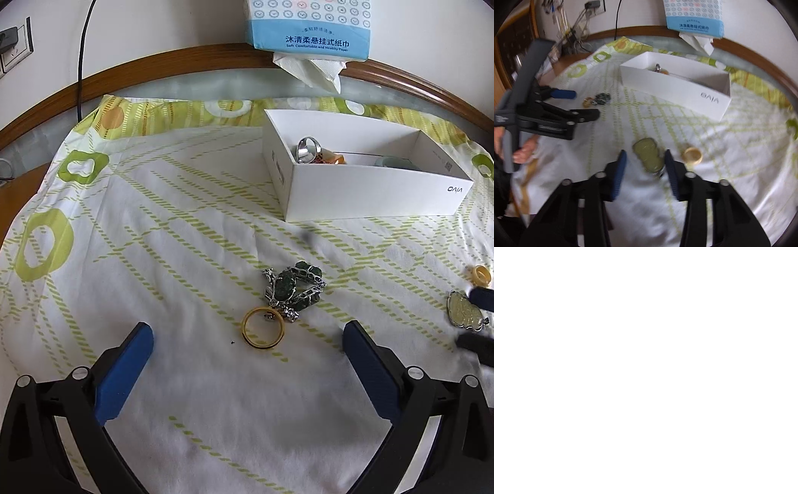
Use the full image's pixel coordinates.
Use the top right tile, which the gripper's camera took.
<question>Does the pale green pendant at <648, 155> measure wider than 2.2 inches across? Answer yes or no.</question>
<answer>no</answer>
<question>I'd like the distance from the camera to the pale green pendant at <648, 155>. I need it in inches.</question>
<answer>4.8 inches</answer>
